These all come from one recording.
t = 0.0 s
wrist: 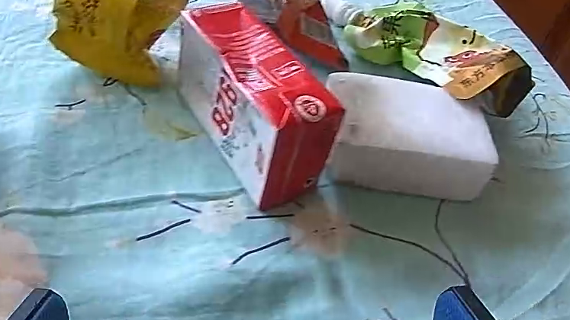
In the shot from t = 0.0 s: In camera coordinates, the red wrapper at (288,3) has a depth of 23.1 centimeters.
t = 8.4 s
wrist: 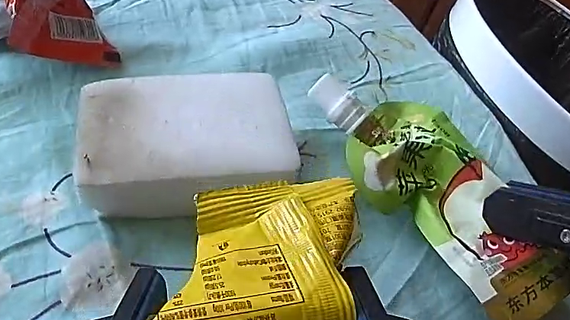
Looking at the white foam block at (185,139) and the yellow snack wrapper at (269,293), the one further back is the white foam block.
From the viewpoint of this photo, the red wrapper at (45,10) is 19.9 centimeters away.
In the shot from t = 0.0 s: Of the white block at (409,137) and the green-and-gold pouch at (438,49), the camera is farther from the green-and-gold pouch.
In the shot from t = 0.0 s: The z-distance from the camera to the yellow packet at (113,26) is 21.1 centimeters.
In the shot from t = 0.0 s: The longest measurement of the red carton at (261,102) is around 9.5 centimeters.
